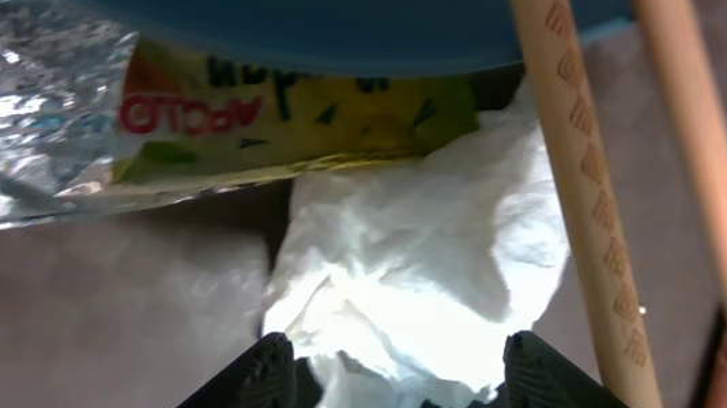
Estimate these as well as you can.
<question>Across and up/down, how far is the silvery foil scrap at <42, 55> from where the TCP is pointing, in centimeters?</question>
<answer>left: 6.9 cm, up: 6.0 cm</answer>
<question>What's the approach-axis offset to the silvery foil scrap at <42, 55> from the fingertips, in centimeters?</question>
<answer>~1.9 cm</answer>
